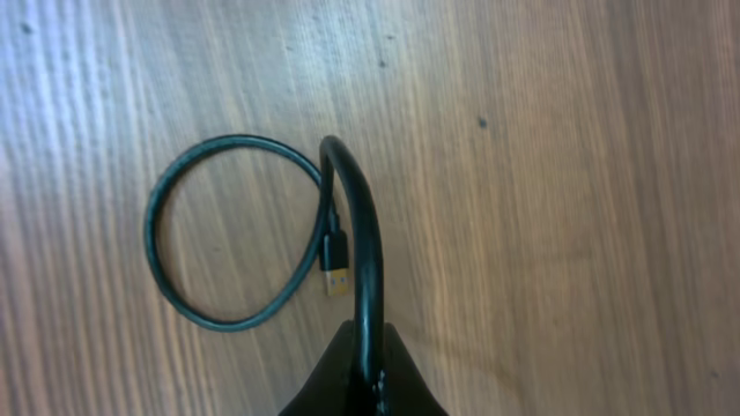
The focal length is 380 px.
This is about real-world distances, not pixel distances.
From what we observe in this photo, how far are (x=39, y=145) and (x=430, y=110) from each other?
0.196 meters

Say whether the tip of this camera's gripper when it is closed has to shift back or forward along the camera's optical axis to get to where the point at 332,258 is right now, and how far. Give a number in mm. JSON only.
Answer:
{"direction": "forward", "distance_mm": 100}

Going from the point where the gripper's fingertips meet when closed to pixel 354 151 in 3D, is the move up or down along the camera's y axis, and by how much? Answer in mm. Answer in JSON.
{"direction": "up", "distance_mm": 64}

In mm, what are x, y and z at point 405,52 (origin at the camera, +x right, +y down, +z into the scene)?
(18, -81, 193)

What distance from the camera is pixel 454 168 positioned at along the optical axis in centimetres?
20.2

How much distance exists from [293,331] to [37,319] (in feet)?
0.426

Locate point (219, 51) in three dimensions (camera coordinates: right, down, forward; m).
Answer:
(-0.075, -0.078, 0.185)

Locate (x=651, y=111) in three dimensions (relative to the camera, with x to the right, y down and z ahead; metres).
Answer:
(0.158, -0.055, 0.209)

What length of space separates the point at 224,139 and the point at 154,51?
2.13 inches

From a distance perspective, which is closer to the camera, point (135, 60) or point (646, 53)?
point (135, 60)

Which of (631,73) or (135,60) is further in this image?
(631,73)

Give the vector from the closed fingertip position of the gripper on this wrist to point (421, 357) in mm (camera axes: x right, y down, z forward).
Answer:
(29, 50, 115)

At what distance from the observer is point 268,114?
0.190 m

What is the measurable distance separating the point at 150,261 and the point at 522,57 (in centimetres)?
22.1

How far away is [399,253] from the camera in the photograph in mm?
204

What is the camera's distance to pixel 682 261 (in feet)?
0.722

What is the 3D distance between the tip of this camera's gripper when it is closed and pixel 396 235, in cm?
11.0

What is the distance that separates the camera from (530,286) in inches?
8.37

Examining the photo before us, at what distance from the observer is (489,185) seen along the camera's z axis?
20.5cm

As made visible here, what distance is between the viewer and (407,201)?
0.660 ft

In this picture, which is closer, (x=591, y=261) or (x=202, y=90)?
(x=202, y=90)

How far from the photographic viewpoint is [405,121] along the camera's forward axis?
7.75 inches

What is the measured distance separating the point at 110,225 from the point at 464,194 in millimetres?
184

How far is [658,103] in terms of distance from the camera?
0.686ft

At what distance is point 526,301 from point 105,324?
0.228 metres
